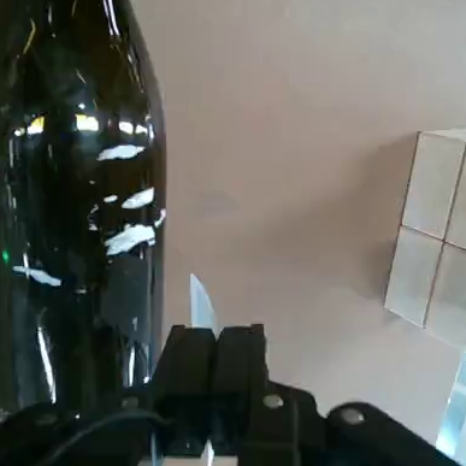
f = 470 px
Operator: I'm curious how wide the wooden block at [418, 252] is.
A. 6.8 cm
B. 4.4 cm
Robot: B
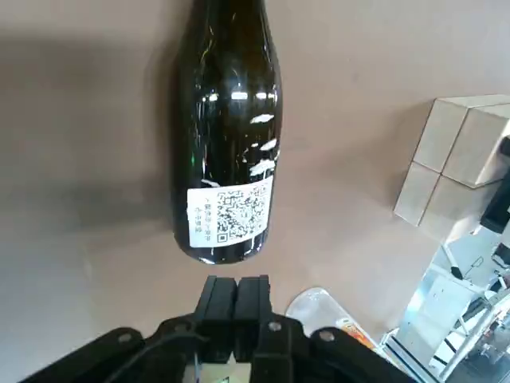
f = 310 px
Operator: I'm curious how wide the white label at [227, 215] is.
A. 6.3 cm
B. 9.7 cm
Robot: A
